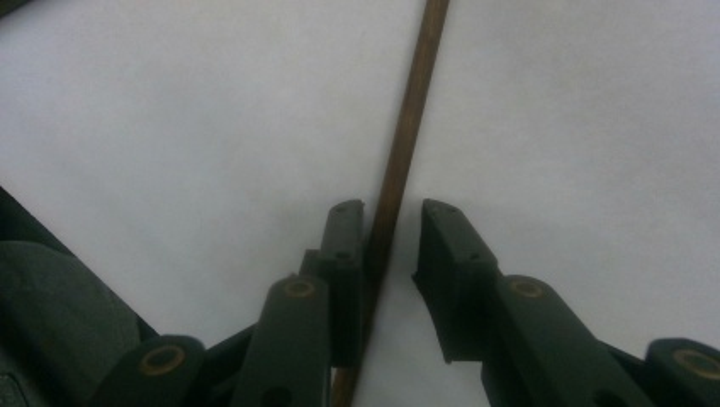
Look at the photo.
The estimated depth of the chopstick at <408, 128> from the camera is 0.107 m.
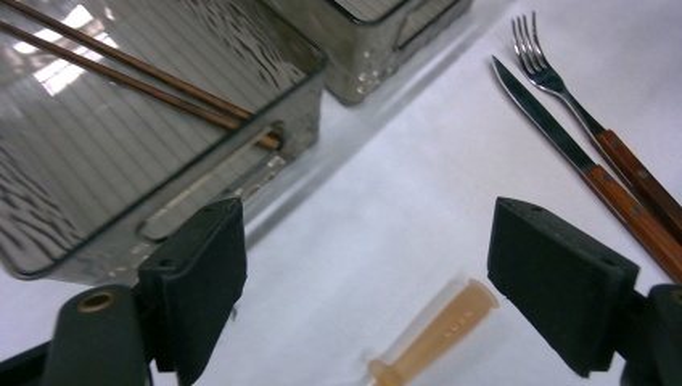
The estimated depth of the small plastic spoon at <435, 338> from the camera is 0.196 m.
